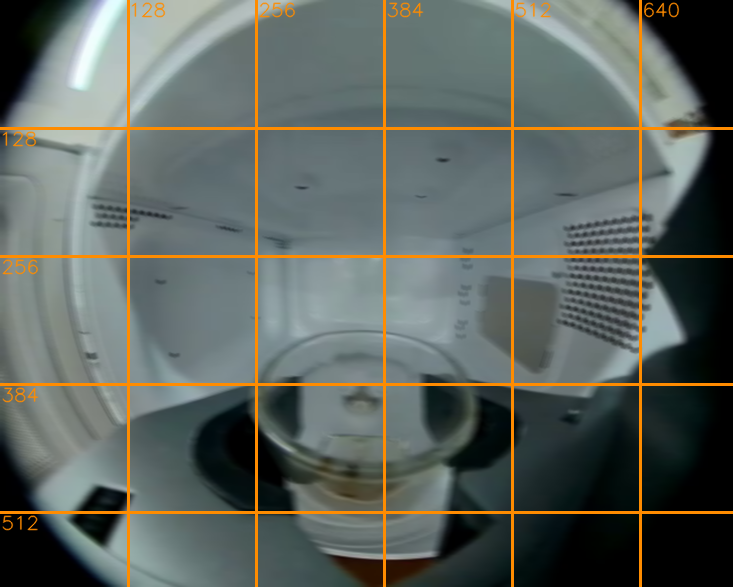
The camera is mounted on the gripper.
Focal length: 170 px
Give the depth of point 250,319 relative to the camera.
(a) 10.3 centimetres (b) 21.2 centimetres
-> b
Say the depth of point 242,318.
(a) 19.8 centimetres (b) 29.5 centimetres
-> a
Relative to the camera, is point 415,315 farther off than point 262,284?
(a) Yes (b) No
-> a
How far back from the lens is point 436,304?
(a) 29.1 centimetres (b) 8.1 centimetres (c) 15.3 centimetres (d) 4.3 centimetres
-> a
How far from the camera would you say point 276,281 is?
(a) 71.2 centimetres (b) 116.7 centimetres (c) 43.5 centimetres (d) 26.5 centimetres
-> d
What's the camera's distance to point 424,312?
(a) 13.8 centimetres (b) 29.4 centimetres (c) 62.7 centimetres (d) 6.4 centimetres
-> b
